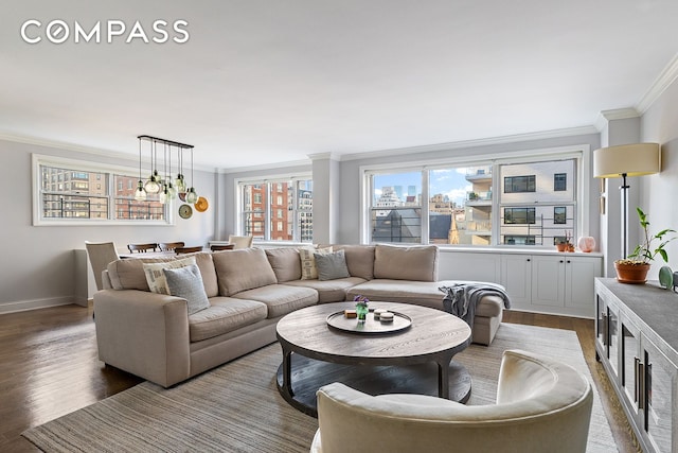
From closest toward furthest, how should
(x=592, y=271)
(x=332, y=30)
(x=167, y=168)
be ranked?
(x=332, y=30) → (x=592, y=271) → (x=167, y=168)

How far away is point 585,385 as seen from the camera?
902 mm

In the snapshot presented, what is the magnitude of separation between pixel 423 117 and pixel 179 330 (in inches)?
130

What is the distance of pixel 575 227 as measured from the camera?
4.83 metres

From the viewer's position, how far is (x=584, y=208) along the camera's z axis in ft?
15.4

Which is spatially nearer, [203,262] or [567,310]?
[203,262]

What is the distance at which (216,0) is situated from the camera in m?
1.95

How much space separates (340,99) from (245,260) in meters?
2.02

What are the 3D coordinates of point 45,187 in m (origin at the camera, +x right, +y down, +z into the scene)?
(-4.35, -0.58, 5.27)

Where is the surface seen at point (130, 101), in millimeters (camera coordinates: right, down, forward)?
(-2059, -1236, 3523)

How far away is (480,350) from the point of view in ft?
10.8

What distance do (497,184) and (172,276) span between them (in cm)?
453

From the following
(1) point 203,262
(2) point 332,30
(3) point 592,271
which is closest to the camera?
(2) point 332,30

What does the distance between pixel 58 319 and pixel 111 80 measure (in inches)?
127

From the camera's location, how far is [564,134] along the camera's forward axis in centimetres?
472

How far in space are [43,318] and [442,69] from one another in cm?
542

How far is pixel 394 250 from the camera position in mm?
4762

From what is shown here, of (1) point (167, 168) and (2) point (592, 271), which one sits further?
(1) point (167, 168)

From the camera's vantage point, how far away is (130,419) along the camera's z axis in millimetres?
2158

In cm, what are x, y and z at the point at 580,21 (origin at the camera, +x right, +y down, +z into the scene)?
(146, -124, 216)

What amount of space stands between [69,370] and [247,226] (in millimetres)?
5193

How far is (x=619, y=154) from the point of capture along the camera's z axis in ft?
10.3

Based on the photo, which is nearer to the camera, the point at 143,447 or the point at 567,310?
the point at 143,447
